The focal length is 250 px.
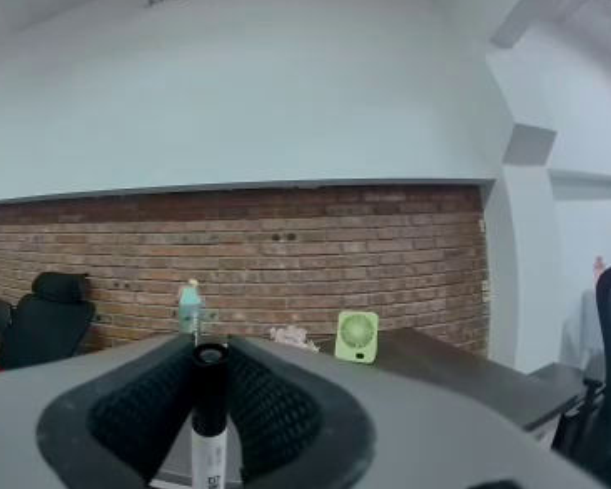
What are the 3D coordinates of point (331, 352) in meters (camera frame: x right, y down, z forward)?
(0.106, 0.392, 0.928)

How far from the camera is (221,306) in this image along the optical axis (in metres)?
1.085

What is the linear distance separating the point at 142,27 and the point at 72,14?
0.835 metres

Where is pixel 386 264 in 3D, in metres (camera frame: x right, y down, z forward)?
(0.380, 0.095, 1.237)

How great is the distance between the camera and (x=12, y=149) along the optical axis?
75.8 centimetres

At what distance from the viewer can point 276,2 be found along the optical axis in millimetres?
1120

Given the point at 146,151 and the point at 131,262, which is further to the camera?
the point at 131,262

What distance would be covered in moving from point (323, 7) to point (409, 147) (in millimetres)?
977

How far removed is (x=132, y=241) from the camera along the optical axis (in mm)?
1026

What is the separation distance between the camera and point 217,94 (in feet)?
3.326

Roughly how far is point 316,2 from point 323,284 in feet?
5.234

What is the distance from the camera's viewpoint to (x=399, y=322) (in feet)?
4.027

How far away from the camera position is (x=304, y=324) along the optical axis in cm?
114.6

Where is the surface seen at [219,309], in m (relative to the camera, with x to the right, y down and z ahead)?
(-0.372, 0.303, 1.083)

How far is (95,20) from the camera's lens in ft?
2.958

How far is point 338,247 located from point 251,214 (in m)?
0.427

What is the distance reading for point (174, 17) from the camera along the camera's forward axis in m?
1.002

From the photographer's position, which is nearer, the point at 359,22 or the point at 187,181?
the point at 187,181

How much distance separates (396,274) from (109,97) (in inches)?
67.57

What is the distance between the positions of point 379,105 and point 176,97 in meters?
0.992

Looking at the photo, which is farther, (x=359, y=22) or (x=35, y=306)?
(x=359, y=22)
